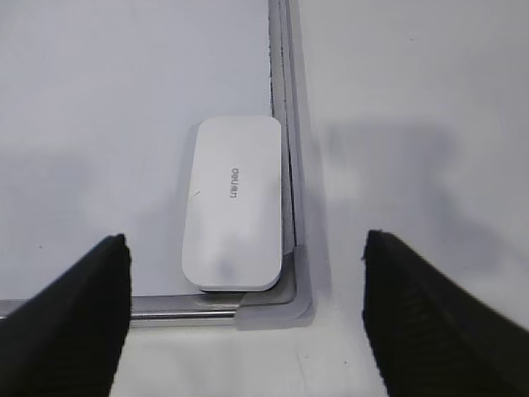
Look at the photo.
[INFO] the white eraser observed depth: 29 cm
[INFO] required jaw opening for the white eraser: 6 cm
